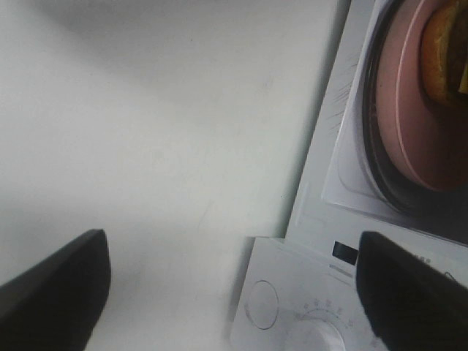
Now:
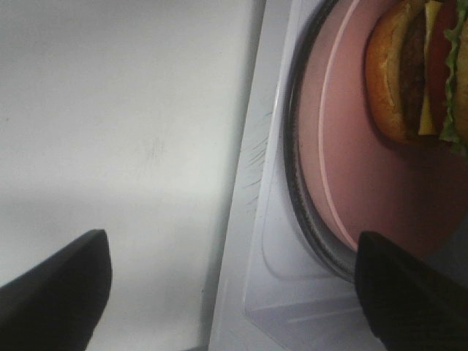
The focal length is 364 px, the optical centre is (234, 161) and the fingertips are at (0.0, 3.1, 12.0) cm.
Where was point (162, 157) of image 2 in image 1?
[271, 89]
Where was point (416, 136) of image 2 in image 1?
[454, 96]
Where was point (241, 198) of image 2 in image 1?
[324, 125]
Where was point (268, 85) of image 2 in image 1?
[355, 44]
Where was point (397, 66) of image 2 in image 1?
[447, 43]
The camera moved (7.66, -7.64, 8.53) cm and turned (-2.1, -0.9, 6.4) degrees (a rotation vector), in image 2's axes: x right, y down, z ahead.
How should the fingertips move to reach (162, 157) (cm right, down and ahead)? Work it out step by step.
Match in image 1: (271, 89)
Lens distortion: small
Corrected for the turn = (271, 89) rotated by (2.1, 0.9, -6.4) degrees = (268, 71)
Shift in x = 268 - 162 = 106 px
Pixels from centre = 268 - 234 = 34 px
Depth = (focal length · move right - pixels from centre · move ahead) / shift = (364 · 7.66 - 34 · 8.53) / 106 = (2788.24 - 290.02) / 106 = 2498.22 / 106 = 23.6 cm
Right of the camera = (x - centre x) · depth / focal length = (162 - 234) · 23.6 / 364 = -4.7 cm
Down from the camera = (y - centre y) · depth / focal length = (157 - 161) · 23.6 / 364 = -0.3 cm
Offset = (right, down, depth) - fingertips = (-4.7, -0.3, 23.6) - (0.0, 3.1, 12.0) = (-4.7, -3.4, 11.6) cm
Between the fingers? no
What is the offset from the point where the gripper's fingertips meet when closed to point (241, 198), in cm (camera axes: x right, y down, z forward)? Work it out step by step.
Match in image 1: (324, 125)
Lens distortion: small
Corrected for the turn = (324, 125) rotated by (2.1, 0.9, -6.4) degrees = (325, 101)
Shift in y = 101 - 198 = -97 px
Pixels from centre = 101 - 161 = -60 px
Depth = (focal length · move down - pixels from centre · move ahead) / shift = (364 · (-7.64) - (-60) · 8.53) / (-97) = (-2780.96 - (-511.8)) / (-97) = -2269.16 / (-97) = 23.4 cm
Right of the camera = (x - centre x) · depth / focal length = (241 - 234) · 23.4 / 364 = 0.4 cm
Down from the camera = (y - centre y) · depth / focal length = (198 - 161) · 23.4 / 364 = 2.4 cm
Offset = (right, down, depth) - fingertips = (0.4, 2.4, 23.4) - (0.0, 3.1, 12.0) = (0.4, -0.7, 11.4) cm
Between the fingers? no
